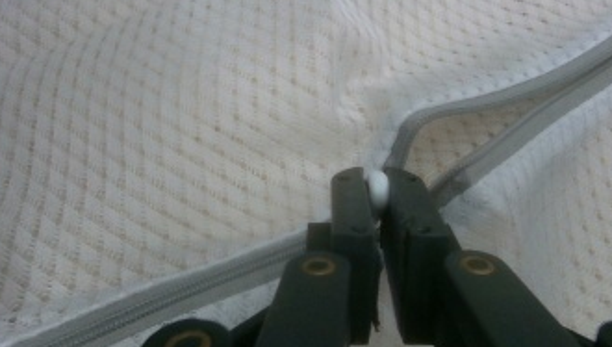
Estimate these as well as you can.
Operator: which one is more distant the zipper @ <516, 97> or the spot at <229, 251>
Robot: The zipper @ <516, 97>.
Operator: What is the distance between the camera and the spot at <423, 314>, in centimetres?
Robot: 7.4 centimetres.
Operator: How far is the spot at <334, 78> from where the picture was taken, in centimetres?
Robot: 14.8 centimetres.
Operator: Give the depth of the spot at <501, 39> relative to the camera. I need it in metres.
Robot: 0.153 metres.
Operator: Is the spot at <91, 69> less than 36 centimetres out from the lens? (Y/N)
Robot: Y.
